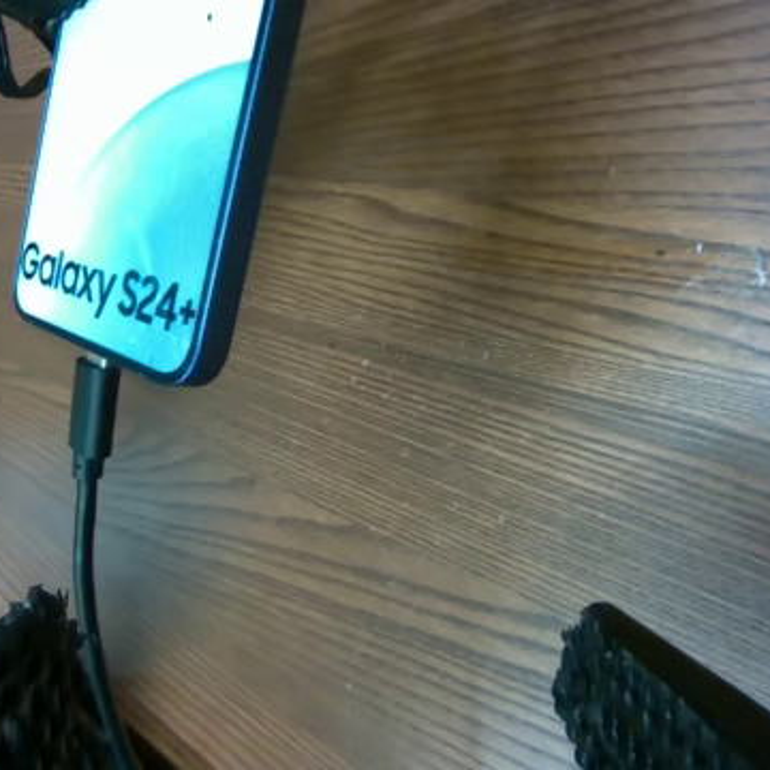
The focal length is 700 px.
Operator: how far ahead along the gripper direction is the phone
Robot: 0.069m
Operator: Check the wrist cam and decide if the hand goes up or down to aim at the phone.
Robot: up
